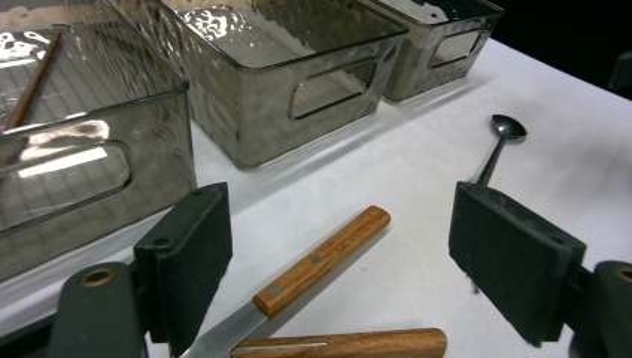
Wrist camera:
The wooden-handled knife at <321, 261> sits 0.17 m from the camera.
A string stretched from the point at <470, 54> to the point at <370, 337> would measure 0.33 m.
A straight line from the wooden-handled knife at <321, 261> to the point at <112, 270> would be 0.12 m long.
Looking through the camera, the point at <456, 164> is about 0.27 m away.
